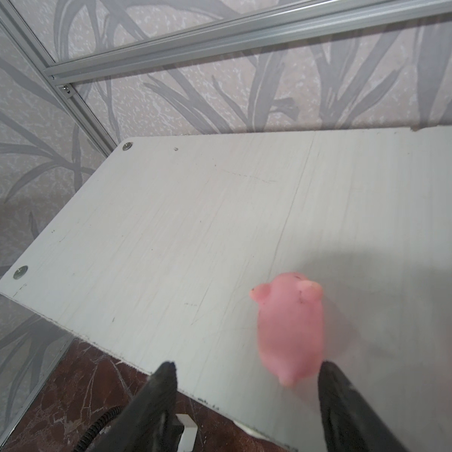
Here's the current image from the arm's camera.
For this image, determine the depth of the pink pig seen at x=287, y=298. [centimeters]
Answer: 11.4 centimeters.
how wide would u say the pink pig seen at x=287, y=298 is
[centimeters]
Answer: 2.9 centimeters.
